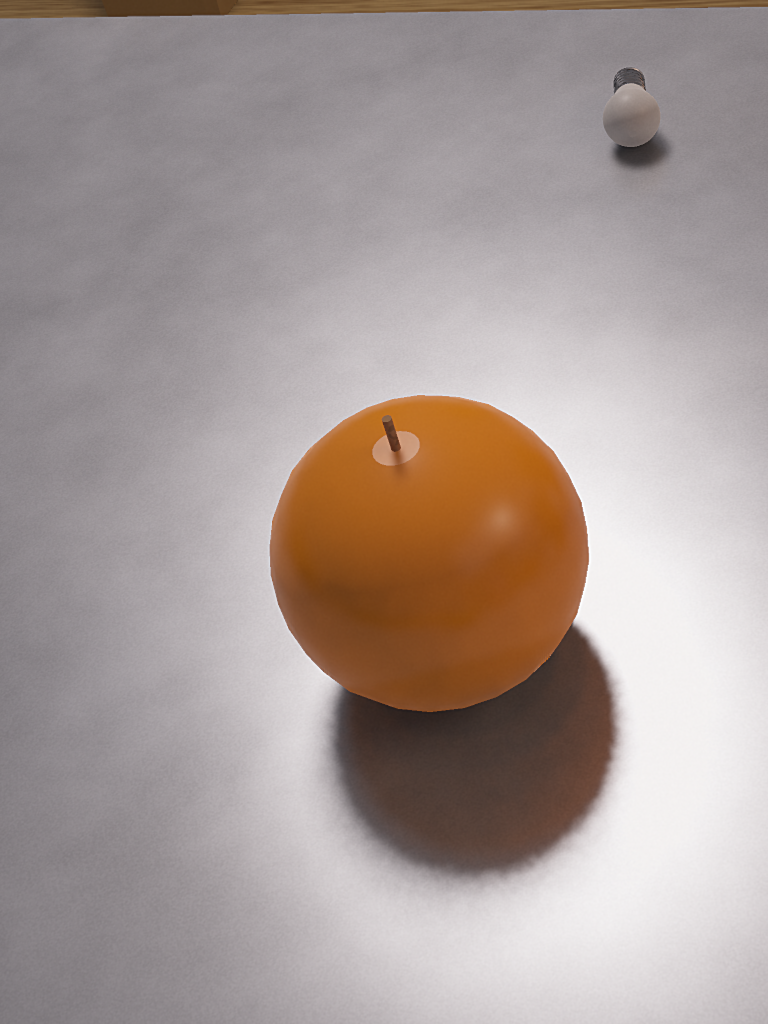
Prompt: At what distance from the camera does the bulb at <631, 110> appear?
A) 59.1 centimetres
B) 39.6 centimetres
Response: A)

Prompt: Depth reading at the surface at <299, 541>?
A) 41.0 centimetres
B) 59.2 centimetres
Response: A)

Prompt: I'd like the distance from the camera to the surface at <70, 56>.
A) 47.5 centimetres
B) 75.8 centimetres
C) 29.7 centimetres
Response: B)

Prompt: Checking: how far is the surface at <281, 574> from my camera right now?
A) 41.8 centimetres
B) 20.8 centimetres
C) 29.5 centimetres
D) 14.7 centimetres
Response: A)

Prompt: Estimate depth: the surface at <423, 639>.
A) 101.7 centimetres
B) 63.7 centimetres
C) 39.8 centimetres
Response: C)

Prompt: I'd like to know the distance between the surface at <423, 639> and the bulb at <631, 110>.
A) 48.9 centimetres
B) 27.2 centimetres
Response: B)

